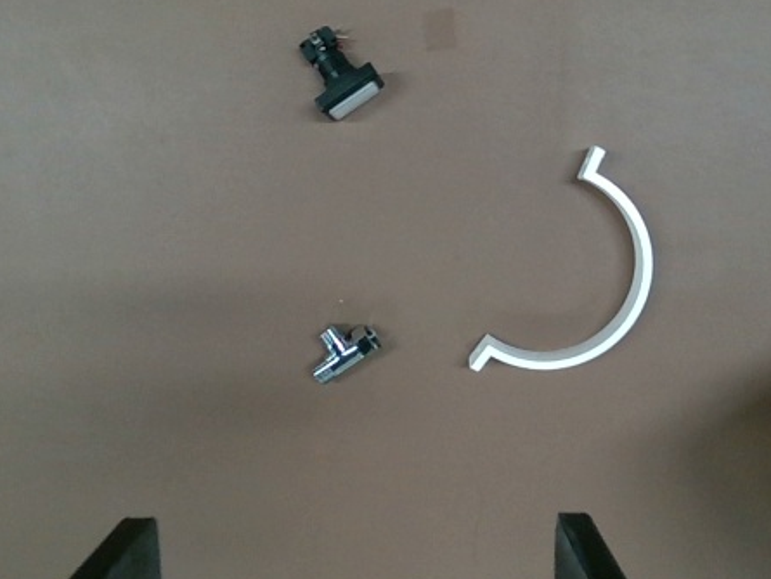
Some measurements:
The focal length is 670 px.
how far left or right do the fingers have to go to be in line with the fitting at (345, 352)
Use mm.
Left 36 mm
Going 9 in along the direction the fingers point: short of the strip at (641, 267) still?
Yes
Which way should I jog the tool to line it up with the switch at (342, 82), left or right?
Left
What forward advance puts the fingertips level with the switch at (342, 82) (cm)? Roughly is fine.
Around 34 cm
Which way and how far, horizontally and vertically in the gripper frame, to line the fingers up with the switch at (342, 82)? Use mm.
Left 35 mm, up 174 mm
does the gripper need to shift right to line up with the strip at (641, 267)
Yes
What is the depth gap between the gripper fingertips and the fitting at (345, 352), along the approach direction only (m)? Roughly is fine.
Around 0.37 m
